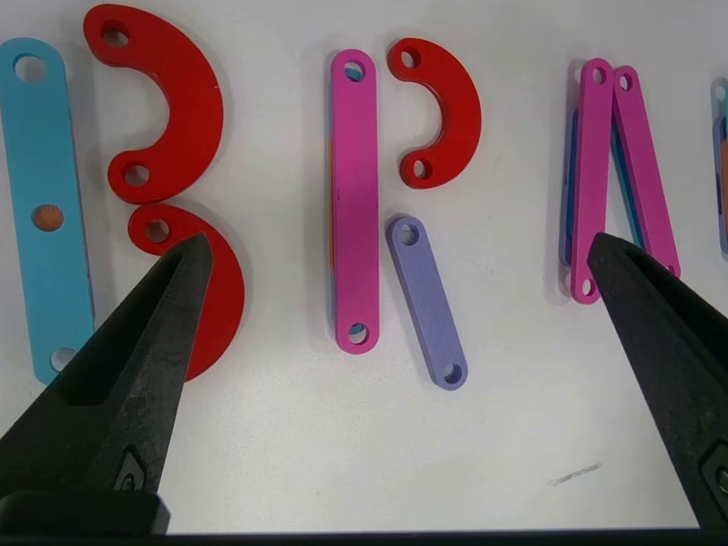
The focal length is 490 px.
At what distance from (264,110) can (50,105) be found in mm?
77

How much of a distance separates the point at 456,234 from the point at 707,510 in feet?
0.563

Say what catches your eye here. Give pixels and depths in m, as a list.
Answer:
- light-blue strip [42,205]: 0.169 m

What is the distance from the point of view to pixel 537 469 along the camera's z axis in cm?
26.9

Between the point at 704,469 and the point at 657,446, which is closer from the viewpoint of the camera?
the point at 704,469

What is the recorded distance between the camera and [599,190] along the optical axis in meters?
0.261

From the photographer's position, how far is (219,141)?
7.59 inches

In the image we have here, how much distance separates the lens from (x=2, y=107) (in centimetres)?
16.2

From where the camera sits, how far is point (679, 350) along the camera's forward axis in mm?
86

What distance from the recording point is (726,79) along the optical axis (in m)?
0.312

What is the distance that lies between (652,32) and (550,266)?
0.158m

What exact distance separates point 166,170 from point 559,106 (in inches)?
8.02

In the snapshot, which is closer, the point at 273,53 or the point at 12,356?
the point at 12,356

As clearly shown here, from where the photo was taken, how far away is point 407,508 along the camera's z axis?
0.787 feet

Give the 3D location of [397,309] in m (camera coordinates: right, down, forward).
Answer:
(0.016, 0.017, 0.234)

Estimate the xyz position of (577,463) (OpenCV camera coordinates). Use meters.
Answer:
(0.123, 0.109, 0.279)

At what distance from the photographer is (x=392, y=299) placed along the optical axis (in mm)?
232

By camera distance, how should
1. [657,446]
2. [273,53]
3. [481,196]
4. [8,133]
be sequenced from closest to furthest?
1. [8,133]
2. [273,53]
3. [481,196]
4. [657,446]
